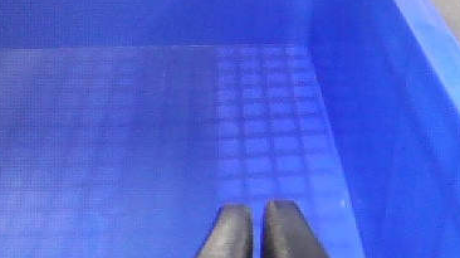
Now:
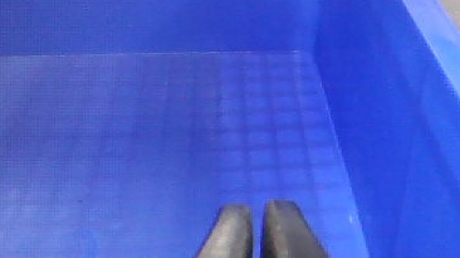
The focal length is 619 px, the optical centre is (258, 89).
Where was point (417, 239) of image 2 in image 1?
[403, 215]
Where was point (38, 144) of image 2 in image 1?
[41, 133]
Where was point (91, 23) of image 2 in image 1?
[91, 17]
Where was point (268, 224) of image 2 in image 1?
on the gripper
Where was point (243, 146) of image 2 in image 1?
[239, 135]
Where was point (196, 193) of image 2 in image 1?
[194, 178]
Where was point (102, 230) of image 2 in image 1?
[103, 214]
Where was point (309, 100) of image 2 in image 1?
[304, 91]
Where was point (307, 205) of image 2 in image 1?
[300, 190]
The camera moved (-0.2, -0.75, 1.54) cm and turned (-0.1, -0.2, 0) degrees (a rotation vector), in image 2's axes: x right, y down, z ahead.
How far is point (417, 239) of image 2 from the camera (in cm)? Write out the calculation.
Match in image 1: (403, 215)
Lens distortion: small
With the camera's turn undone = (403, 215) rotated by (0.1, 0.2, 0) degrees = (405, 214)
Parallax in y = 214 − 239 = -25 px
Pixels from centre = 214 − 89 = 125 px
Depth = (focal length × move down − pixels from centre × move ahead) / parallax = (619 × (-0.75) − 125 × 1.54) / (-25) = (-464.25 − 192.5) / (-25) = -656.75 / (-25) = 26.3 cm
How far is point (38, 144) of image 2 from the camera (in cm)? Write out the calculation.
Match in image 1: (41, 133)
Lens distortion: small
With the camera's turn undone = (41, 133) rotated by (0.1, 0.2, 0) degrees = (43, 132)
Parallax in y = 132 − 144 = -12 px
Pixels from centre = 132 − 89 = 43 px
Depth = (focal length × move down − pixels from centre × move ahead) / parallax = (619 × (-0.75) − 43 × 1.54) / (-12) = (-464.25 − 66.22) / (-12) = -530.47 / (-12) = 44.2 cm
